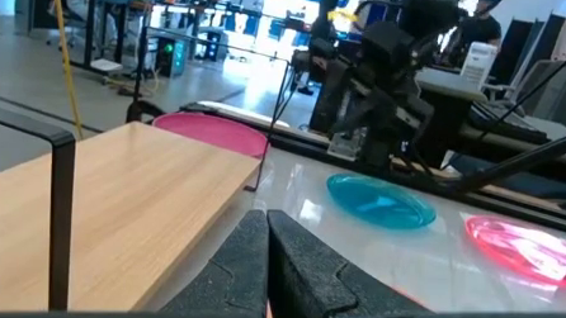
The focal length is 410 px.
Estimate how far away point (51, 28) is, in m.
5.215
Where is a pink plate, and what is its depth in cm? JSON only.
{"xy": [220, 132], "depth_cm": 66.1}
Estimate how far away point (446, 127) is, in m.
0.953
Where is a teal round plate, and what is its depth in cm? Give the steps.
Position in the image: (372, 198)
Edge pixels: (327, 185), (433, 221)
Apparent size = √((433 − 327)² + (221 − 185)²) = 112 px
Physical size ≈ 15.5 cm
Distance from the camera = focal length × physical size ÷ apparent size = 410 × 15.5 ÷ 112 = 56.7 cm
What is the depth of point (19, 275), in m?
0.281
